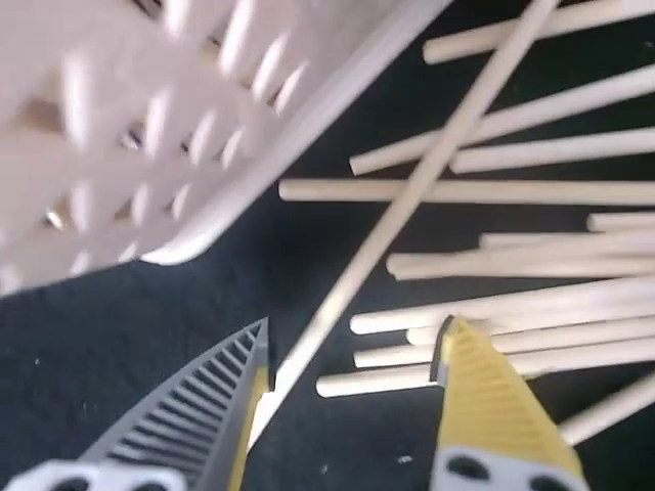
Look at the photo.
<question>From the camera, how far is the spot at pixel (383, 420)?</question>
<answer>About 14.4 cm</answer>
<question>Is the separation between the spot at pixel (625, 268) and the camera under 30 cm? True or false?</question>
<answer>True</answer>
<question>Is the spot at pixel (534, 231) in front of the spot at pixel (489, 361), as seen from the camera? True or false?</question>
<answer>False</answer>
<question>What's the camera depth reading for the spot at pixel (68, 364)?</question>
<answer>About 15.1 cm</answer>
<question>Checking: how far is the spot at pixel (353, 175) from my camera right now?</question>
<answer>About 13.0 cm</answer>
